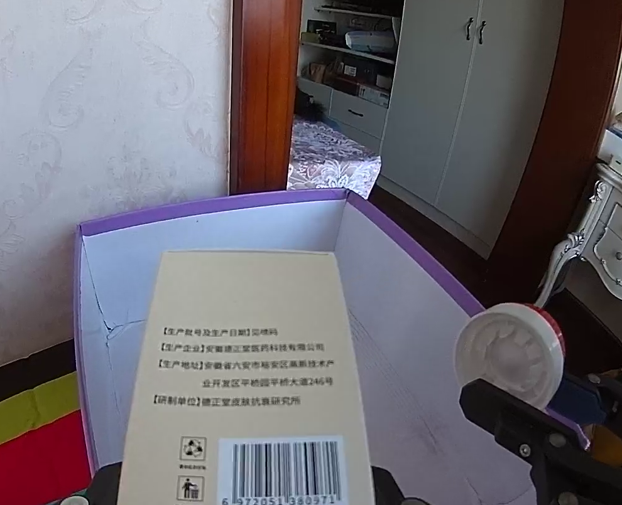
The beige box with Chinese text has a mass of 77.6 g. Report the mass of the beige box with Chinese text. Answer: The beige box with Chinese text has a mass of 77.6 g.
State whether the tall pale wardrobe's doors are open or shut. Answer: Shut
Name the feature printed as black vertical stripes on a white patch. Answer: A barcode
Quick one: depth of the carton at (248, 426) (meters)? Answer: About 0.08 meters
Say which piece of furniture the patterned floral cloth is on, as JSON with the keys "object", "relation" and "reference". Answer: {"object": "patterned floral cloth", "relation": "on", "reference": "bed"}
